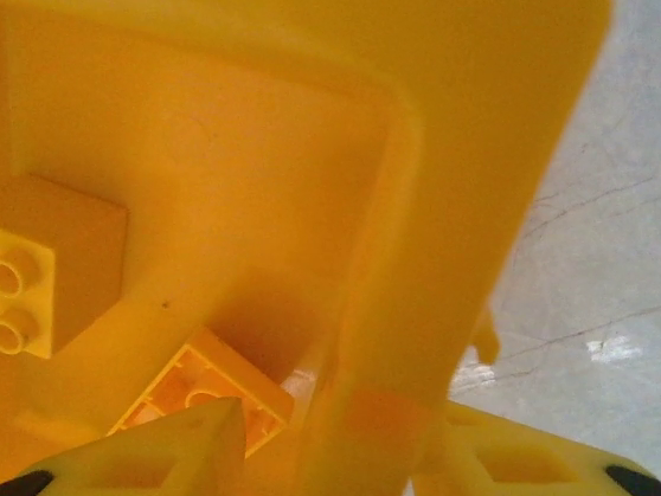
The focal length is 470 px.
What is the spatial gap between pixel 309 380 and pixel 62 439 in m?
0.096

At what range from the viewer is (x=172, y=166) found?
0.384 feet

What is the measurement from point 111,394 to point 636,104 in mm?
167

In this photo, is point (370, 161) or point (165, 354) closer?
point (370, 161)

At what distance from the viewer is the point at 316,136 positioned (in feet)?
0.352

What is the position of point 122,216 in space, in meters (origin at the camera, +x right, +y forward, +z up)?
(-0.056, 0.123, 0.009)

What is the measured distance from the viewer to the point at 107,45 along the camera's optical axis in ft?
0.356

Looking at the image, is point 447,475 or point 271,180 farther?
point 271,180

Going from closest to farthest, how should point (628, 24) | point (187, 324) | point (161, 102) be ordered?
1. point (628, 24)
2. point (161, 102)
3. point (187, 324)

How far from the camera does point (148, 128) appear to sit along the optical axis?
114 millimetres

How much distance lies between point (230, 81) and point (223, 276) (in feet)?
0.169

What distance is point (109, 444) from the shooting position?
0.230 ft

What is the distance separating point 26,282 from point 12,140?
4.5cm

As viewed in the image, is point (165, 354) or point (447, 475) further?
point (165, 354)

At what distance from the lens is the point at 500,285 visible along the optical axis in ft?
0.378

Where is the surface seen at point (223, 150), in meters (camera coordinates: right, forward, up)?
(-0.026, 0.113, 0.024)

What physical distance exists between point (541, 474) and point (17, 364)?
6.22 inches

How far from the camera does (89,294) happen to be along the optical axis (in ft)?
0.396

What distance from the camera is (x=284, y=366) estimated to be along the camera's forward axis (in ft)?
0.445

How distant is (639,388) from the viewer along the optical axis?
119mm

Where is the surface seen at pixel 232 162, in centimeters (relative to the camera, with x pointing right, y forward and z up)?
(-2.4, 11.4, 2.1)

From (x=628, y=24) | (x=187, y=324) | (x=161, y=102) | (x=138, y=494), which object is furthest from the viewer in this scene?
(x=187, y=324)

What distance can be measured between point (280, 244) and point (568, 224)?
0.224 ft
